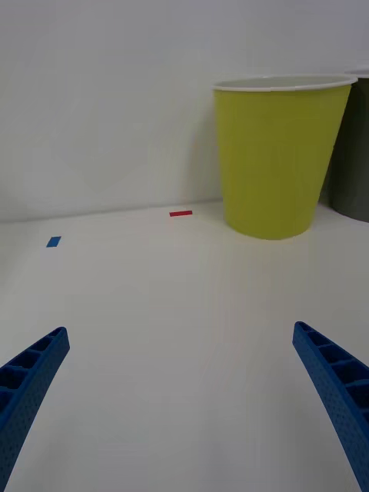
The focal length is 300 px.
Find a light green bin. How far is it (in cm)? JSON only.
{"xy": [277, 154], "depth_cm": 42.0}
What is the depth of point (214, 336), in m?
0.329
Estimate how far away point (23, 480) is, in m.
0.216
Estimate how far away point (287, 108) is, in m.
0.378
